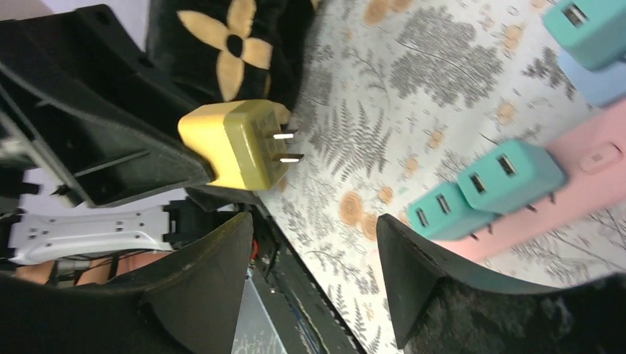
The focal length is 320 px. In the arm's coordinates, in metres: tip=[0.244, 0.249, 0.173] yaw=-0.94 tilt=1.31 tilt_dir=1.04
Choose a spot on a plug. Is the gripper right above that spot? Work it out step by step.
Plug: at (229, 130)
Spot straight below the gripper: (438, 227)
Error right in the picture ≈ -0.011 m
Error up in the picture ≈ 0.039 m
Picture right, in the arm's axes = (cos(yaw), sin(yaw)) = (cos(-0.94), sin(-0.94)) = (0.590, -0.808)
Picture up, in the arm's axes = (-sin(yaw), cos(yaw)) = (0.808, 0.590)
Move = error right · picture right + error up · picture up = -0.011 · (0.590, -0.808) + 0.039 · (0.808, 0.590) = (0.025, 0.032) m
Goal = tip + move = (0.244, 0.249) + (0.025, 0.032) = (0.269, 0.281) m
Distance to move = √(0.025² + 0.032²) = 0.041 m
Lined up (within 0.02 m)? 0.041 ≥ 0.02, so no
